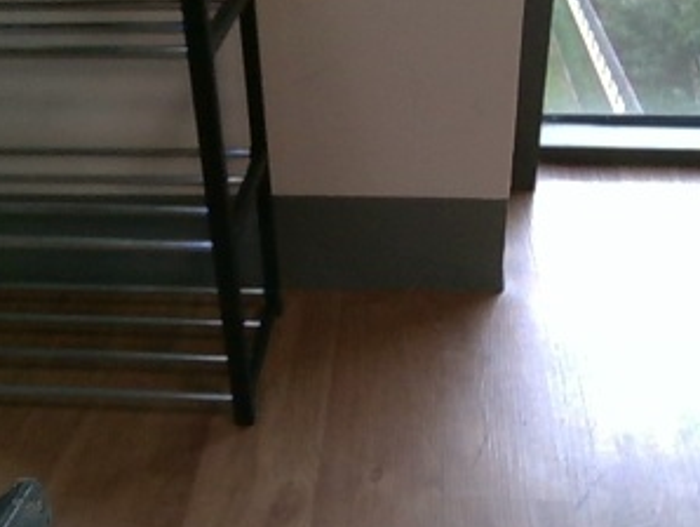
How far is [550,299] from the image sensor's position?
3.442ft

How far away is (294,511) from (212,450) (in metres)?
0.108

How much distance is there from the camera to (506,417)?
87.7cm

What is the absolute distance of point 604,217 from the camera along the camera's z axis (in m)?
1.210

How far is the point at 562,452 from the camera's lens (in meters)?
0.834

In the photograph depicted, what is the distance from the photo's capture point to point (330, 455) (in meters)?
0.837

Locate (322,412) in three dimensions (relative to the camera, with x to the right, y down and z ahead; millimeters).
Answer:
(-25, 143, 889)

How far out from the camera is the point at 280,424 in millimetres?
876

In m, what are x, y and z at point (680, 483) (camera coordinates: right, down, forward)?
(0.287, 0.191, 0.800)

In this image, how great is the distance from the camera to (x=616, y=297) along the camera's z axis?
3.430 feet

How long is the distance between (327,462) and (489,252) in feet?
1.092

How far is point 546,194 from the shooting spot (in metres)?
1.273

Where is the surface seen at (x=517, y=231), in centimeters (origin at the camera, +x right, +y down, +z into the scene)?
(21.2, -3.9, 118.4)

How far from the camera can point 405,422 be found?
0.877m
